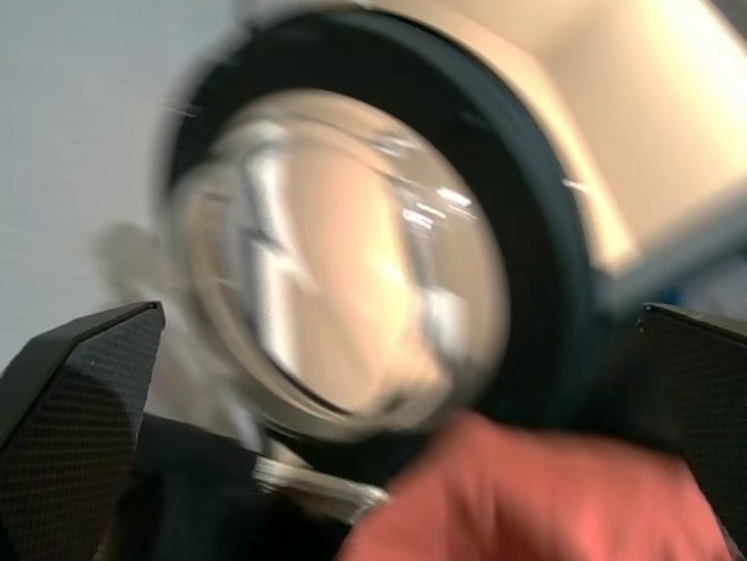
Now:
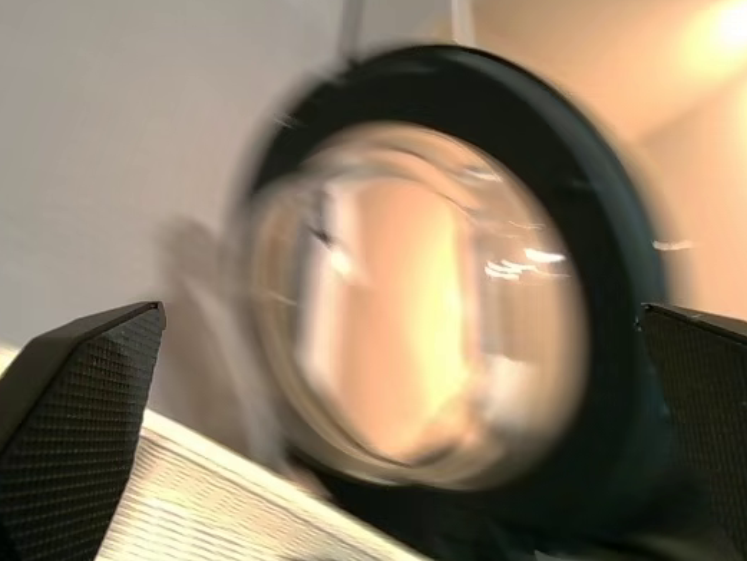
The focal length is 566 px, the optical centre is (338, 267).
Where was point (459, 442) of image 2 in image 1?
[410, 388]
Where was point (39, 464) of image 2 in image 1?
on the gripper
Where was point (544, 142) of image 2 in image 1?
[434, 91]
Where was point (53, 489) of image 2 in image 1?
on the gripper
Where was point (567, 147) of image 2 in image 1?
[455, 92]
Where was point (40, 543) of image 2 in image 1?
on the gripper
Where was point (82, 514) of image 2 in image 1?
on the gripper
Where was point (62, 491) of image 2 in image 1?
on the gripper
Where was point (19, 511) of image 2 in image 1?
on the gripper
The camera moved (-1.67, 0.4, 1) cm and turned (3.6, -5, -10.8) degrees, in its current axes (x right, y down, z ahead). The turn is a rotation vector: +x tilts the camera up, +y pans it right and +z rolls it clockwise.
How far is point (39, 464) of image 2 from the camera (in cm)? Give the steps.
Match in image 1: it moves with the camera, so can't triangulate
Depth ≈ 6.9 cm
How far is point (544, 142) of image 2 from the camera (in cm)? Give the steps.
Match in image 1: (434, 91)
Lens distortion: small
Corrected for the turn = (434, 91) rotated by (-3.6, 5, 10.8) degrees = (512, 152)
Shift in x = 512 - 544 = -32 px
Pixels from centre = 512 - 338 = 174 px
Depth = (focal length · move right - pixels from centre · move ahead) / shift = (566 · (-1.67) - 174 · 1) / (-32) = (-945.22 - 174) / (-32) = -1119.22 / (-32) = 35.0 cm
